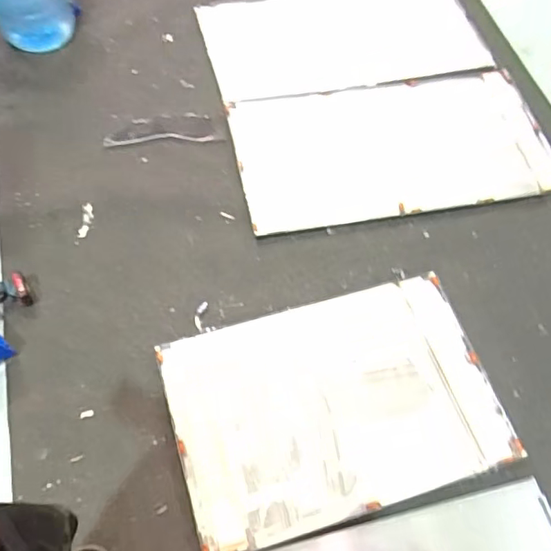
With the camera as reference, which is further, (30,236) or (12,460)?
(30,236)

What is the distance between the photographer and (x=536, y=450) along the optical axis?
138.3cm

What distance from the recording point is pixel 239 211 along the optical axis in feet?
5.418

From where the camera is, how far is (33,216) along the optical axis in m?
1.617

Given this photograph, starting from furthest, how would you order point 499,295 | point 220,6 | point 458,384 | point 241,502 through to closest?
point 220,6 → point 499,295 → point 458,384 → point 241,502

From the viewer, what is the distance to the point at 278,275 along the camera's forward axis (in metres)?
1.547

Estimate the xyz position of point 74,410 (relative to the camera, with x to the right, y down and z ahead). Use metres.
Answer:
(-0.523, 0.351, 1.341)

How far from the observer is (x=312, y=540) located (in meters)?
1.268

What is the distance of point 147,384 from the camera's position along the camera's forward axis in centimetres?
138.5

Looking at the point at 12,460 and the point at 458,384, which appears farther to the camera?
the point at 458,384

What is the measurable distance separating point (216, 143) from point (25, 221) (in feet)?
2.136

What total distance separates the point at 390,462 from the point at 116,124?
4.461ft

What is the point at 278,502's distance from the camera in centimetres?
125.1

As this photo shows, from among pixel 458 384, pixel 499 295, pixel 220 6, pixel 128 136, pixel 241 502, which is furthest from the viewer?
pixel 220 6

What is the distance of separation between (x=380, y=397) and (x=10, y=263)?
1138 mm

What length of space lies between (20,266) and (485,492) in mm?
1416

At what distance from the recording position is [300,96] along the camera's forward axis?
6.133ft

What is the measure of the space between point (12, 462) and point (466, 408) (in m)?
1.160

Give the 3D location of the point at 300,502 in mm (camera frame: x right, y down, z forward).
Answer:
(61, 554, 1254)

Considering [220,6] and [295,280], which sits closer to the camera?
[295,280]

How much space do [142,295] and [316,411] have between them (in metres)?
0.590

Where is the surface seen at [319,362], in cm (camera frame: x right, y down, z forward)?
(12.1, 24.2, 144.8)

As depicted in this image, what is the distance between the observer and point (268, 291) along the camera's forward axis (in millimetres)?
1523
